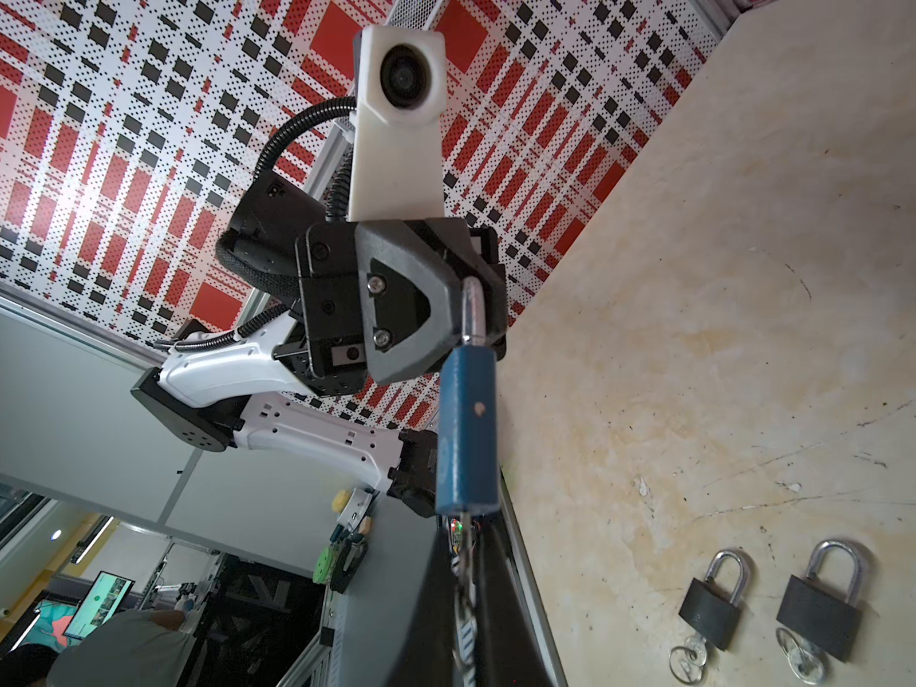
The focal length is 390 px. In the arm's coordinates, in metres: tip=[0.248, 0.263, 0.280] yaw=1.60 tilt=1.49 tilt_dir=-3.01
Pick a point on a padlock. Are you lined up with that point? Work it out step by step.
Padlock: pixel (824, 619)
Spot straight below the gripper: below the image
Offset right in the image: about 0.009 m
Offset up in the image: about 0.046 m
Image right, in the arm's axes = (cos(yaw), sin(yaw)) = (cos(1.60), sin(1.60)) = (-0.029, 1.000)
Image up, in the arm's axes = (-sin(yaw), cos(yaw)) = (-1.000, -0.029)
Move = offset right * image right + offset up * image up = 0.009 * (-0.029, 1.000) + 0.046 * (-1.000, -0.029) = (-0.046, 0.008) m
Goal = tip + move = (0.248, 0.263) + (-0.046, 0.008) = (0.202, 0.271) m
Distance to move = sqrt((-0.046)^2 + 0.008^2) = 0.047 m
Lined up (within 0.02 m)? 0.047 >= 0.02, so no
